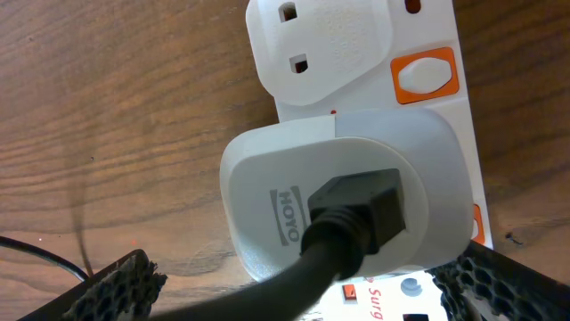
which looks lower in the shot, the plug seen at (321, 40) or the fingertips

the fingertips

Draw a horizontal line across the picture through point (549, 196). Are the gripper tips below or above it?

below

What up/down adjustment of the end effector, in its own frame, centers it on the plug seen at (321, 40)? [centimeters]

6.7 cm up

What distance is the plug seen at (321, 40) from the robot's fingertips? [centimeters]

7.6 cm

